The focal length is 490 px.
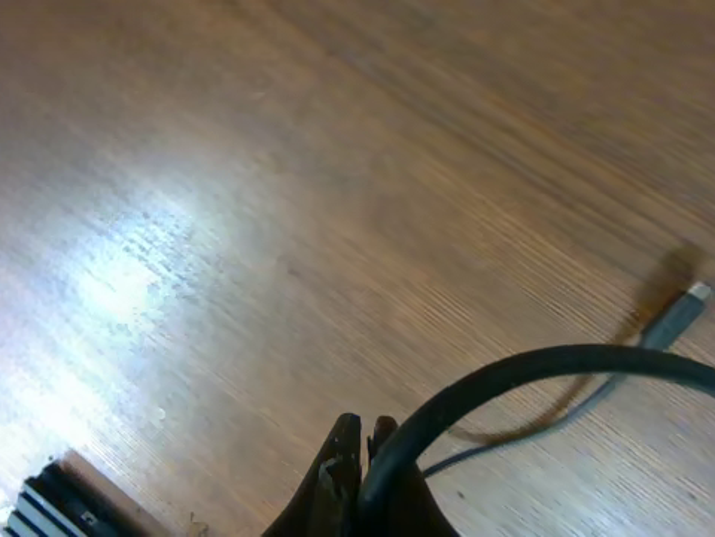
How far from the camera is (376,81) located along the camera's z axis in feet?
0.686

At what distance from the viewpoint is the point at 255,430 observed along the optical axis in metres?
0.276

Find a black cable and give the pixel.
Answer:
[572, 366]

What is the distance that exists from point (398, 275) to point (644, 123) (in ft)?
0.385

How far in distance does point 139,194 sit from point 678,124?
0.836 ft

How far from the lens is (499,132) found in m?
0.197

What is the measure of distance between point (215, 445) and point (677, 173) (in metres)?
0.274

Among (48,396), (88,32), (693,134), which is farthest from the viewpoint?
(48,396)

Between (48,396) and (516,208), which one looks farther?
(48,396)

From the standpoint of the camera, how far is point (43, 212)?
0.292 metres

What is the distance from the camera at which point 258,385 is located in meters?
0.268

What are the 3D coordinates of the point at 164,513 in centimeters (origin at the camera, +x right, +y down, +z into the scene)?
(-12.6, 16.0, 31.9)

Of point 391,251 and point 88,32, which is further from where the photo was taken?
point 88,32

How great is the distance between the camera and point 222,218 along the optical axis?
25.1 cm

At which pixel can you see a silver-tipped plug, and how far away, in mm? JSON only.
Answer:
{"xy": [677, 311], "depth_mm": 188}

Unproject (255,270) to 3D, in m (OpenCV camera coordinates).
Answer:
(-0.052, 0.001, 0.252)

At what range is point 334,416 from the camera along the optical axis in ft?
0.840

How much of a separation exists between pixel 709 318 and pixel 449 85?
14.1cm

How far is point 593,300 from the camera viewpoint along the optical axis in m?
0.199
